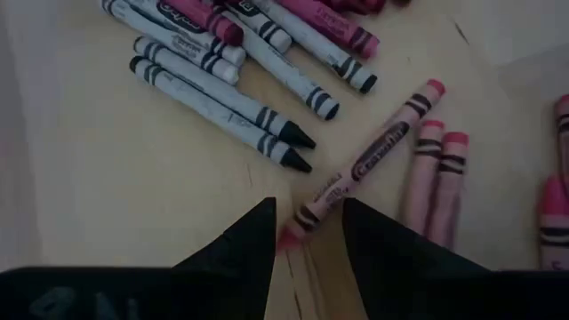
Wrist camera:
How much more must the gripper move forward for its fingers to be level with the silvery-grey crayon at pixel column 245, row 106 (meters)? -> About 0.020 m
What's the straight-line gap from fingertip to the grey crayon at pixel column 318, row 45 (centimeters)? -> About 6.7 cm
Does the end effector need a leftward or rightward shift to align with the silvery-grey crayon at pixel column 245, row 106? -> Left
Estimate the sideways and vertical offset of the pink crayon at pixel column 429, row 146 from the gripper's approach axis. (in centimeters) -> Right 4.3 cm / up 2.5 cm
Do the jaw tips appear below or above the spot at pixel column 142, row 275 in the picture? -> Above
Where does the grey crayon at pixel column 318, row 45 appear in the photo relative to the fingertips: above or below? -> Above
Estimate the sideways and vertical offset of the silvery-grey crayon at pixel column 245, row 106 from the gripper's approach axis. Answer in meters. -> Left 0.027 m / up 0.037 m
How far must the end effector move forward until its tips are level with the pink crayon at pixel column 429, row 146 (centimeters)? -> About 0.6 cm
